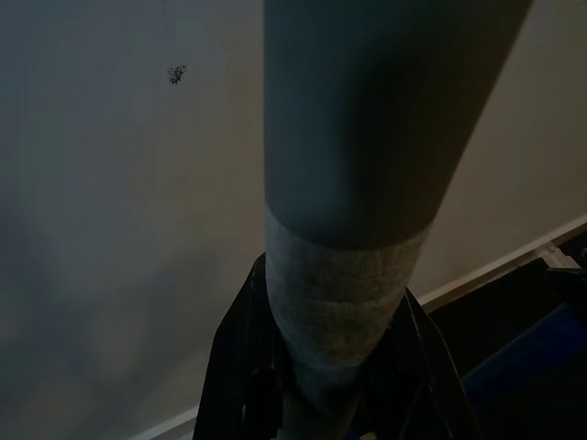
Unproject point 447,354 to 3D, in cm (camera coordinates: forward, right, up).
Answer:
(6.9, 2.8, -2.5)

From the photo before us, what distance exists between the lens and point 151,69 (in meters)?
0.217

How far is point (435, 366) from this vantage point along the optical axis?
65mm

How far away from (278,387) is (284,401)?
1.3 centimetres

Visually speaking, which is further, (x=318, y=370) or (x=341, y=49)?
(x=318, y=370)

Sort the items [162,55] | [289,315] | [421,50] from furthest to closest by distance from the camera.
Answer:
1. [162,55]
2. [289,315]
3. [421,50]

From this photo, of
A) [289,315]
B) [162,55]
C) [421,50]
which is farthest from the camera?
[162,55]

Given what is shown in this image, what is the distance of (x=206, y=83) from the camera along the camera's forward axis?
23.6 centimetres

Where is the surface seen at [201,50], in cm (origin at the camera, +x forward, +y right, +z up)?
(22.2, -5.7, 10.0)

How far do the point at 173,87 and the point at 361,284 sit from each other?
8.43 inches

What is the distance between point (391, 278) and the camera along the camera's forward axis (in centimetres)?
5.6

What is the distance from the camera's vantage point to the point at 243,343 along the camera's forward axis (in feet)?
0.217

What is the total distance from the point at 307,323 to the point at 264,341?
1.0 centimetres

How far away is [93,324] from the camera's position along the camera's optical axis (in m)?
0.329

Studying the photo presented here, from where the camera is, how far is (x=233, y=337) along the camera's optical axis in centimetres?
6.8

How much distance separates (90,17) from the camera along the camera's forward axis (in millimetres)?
186

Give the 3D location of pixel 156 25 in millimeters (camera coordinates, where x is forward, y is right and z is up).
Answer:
(203, -76, 106)

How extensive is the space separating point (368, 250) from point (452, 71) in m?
0.025

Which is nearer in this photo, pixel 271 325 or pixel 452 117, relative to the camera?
pixel 452 117

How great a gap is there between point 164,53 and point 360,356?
209 millimetres

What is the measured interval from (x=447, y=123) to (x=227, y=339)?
0.051 meters

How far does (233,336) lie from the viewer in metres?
0.068

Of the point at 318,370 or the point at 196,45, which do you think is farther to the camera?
the point at 196,45
